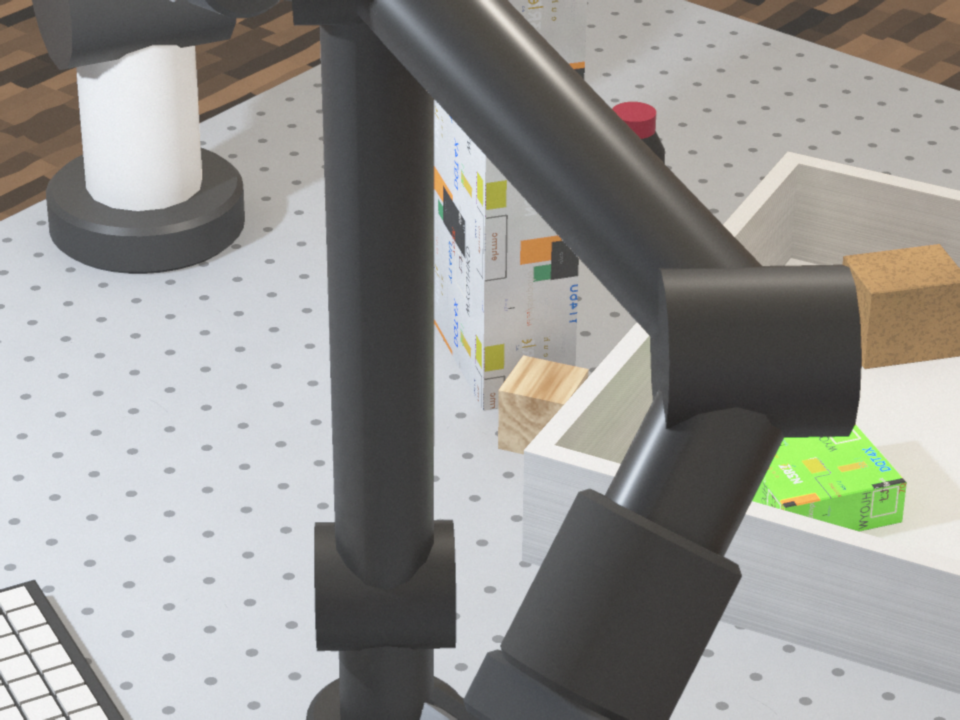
So how far is point (426, 231) from the cube at pixel (533, 399) (m)? It comes to 0.43 m.
Could you figure out which of the box at pixel (907, 305) and point (381, 680) is farther away? It would be the box at pixel (907, 305).
Between the cube at pixel (533, 399) and point (328, 199), which is further from where the shot was taken? That would be the cube at pixel (533, 399).
Is point (306, 693) nearer to the camera than point (44, 398), or the other way round? point (306, 693)
